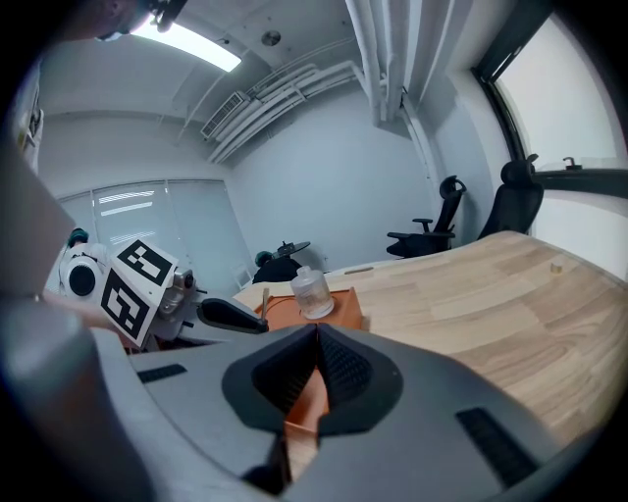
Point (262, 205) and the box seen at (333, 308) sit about 8.2 ft from each other.
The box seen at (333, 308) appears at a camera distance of 0.9 ft.
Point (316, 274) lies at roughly 0.9 ft from the camera.
